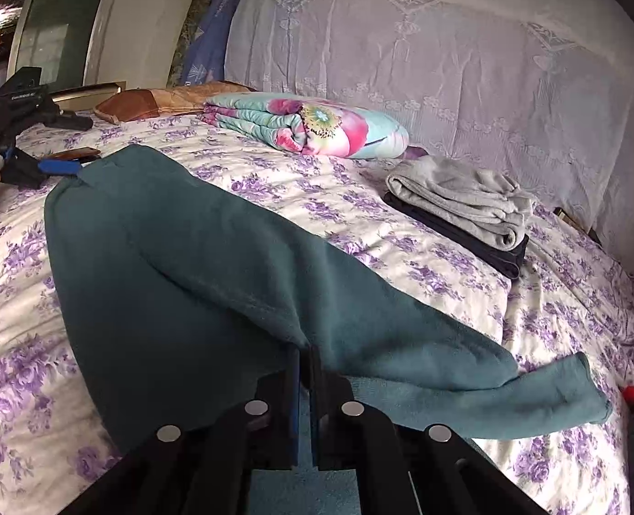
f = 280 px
Check which of the point at 116,438 and the point at 201,52 is farther from the camera. Answer: The point at 201,52
Let me check the distance from the point at 482,92 to the point at 116,438. Answer: 0.921 meters
Estimate, in the real 3D scene, the distance from the point at 201,52 to the point at 123,245. Answer: 1.581 meters
Would the point at 100,390 be more than 0.2 meters from the camera in this shot? Answer: No
dist the point at 79,417 to the point at 100,390? Answer: 0.019 meters
Looking at this photo, what's the depth of the point at 482,92? Answer: 0.581 meters
Compare the depth of the point at 123,245 and the point at 103,109; which is closer to the camera? Answer: The point at 123,245
From where this photo was taken, how far away is the point at 79,417? Answer: 0.079 meters
